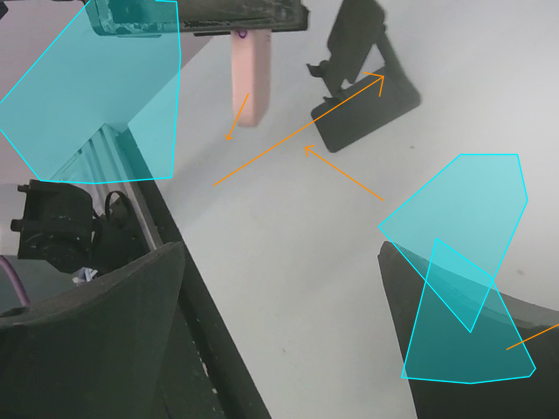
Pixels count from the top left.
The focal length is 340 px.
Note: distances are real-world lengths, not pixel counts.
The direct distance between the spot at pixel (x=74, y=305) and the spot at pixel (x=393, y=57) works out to 353 mm.
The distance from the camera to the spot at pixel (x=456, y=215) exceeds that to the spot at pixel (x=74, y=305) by 226 mm.
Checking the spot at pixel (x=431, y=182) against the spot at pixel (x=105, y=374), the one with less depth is the spot at pixel (x=105, y=374).
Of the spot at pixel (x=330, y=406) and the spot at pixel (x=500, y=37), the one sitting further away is the spot at pixel (x=500, y=37).
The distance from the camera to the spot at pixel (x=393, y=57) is 340 mm.
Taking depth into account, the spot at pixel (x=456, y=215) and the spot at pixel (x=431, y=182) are 40 mm apart.
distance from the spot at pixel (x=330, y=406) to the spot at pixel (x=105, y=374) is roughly 258 mm
